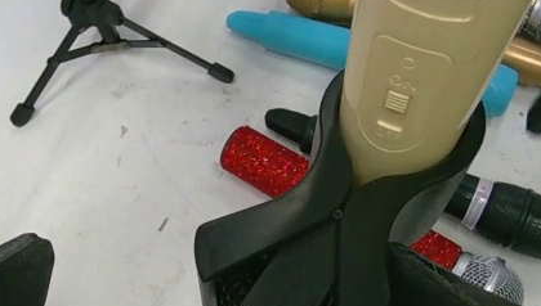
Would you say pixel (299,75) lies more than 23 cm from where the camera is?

Yes

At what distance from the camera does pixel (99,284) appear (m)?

0.42

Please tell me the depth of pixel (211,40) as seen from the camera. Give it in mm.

504

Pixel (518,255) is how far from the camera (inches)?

16

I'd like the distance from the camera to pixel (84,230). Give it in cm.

44

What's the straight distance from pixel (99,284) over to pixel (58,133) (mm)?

141

